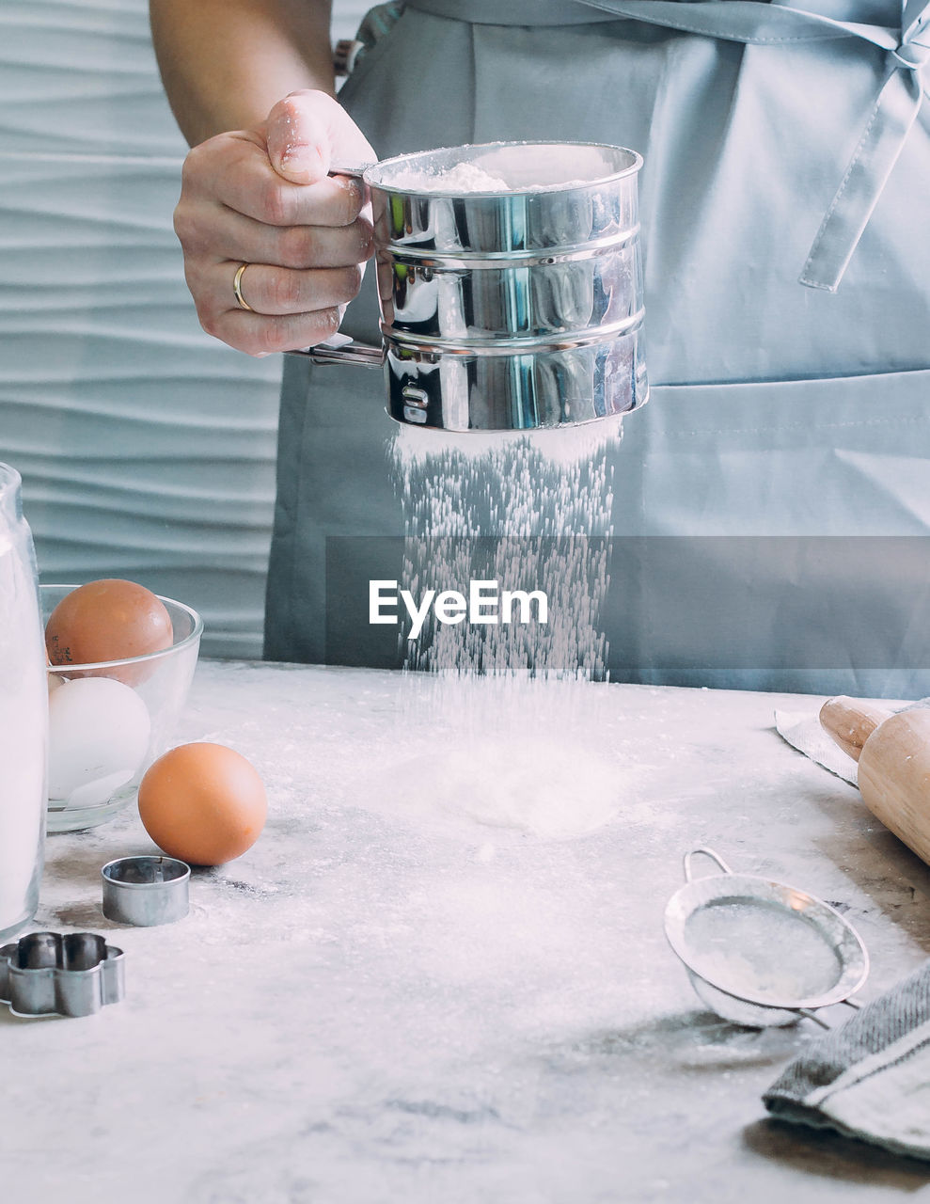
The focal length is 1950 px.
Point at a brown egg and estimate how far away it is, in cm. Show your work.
Pixel: (202, 803)
Endpoints: (141, 783), (263, 825)
Span in pixels = √((263 - 141)² + (825 - 783)²) = 129 px
Physical span ≈ 5.0 cm
Depth = focal length × physical span / span in pixels = 1950 × 5.0 / 129 = 75.6 cm
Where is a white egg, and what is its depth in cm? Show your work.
Pixel: (94, 736)
Endpoints: (69, 798), (116, 680)
Span in pixels = √((116 - 69)² + (798 - 680)²) = 127 px
Physical span ≈ 4.9 cm
Depth = focal length × physical span / span in pixels = 1950 × 4.9 / 127 = 75.2 cm
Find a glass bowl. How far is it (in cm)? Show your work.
Pixel: (112, 720)
Endpoints: (59, 831), (172, 600)
Span in pixels = √((172 - 59)² + (831 - 600)²) = 257 px
Physical span ≈ 10.1 cm
Depth = focal length × physical span / span in pixels = 1950 × 10.1 / 257 = 76.6 cm
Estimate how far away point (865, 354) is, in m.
0.966
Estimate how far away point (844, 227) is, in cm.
93.5
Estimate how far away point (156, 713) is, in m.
0.779
